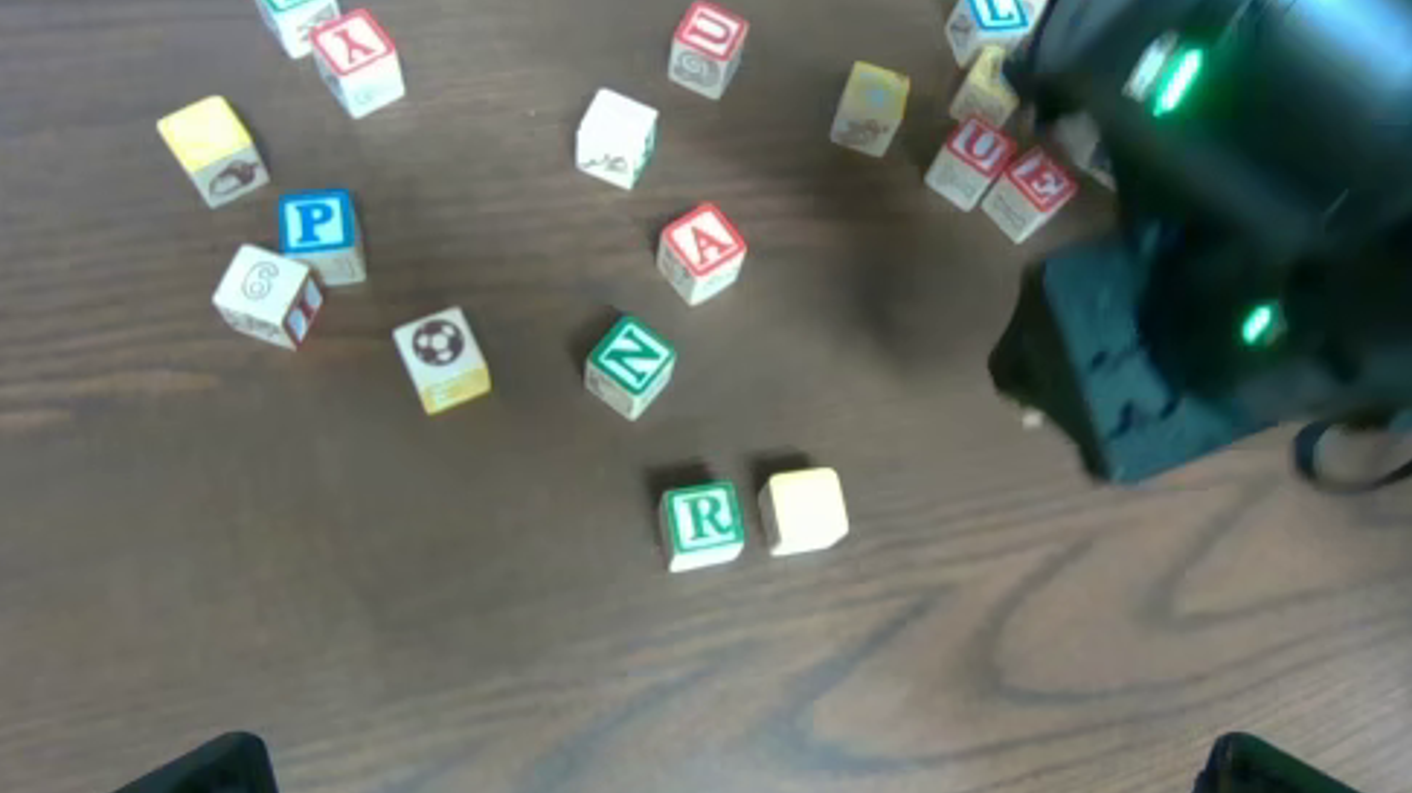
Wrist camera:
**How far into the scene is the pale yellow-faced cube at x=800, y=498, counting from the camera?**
Looks like 0.405 m.

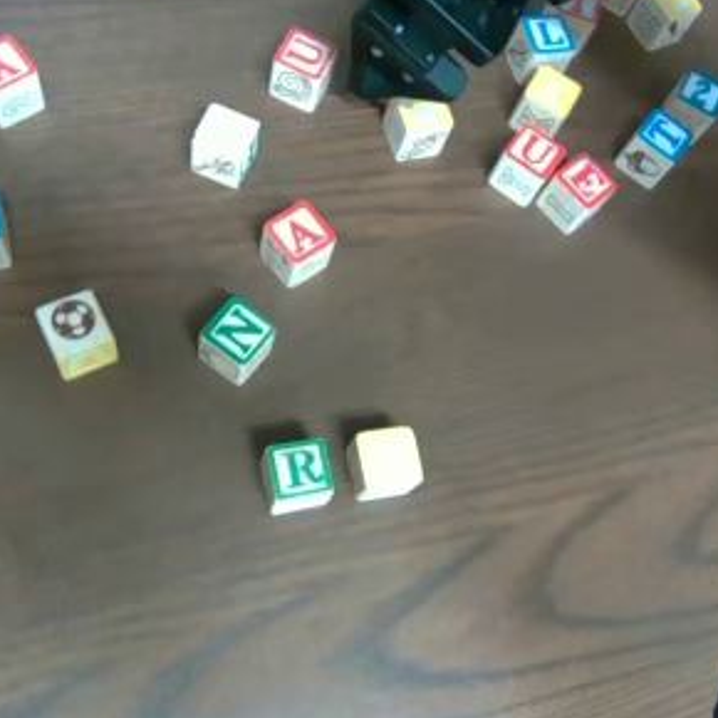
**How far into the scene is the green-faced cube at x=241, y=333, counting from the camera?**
Looks like 0.414 m.

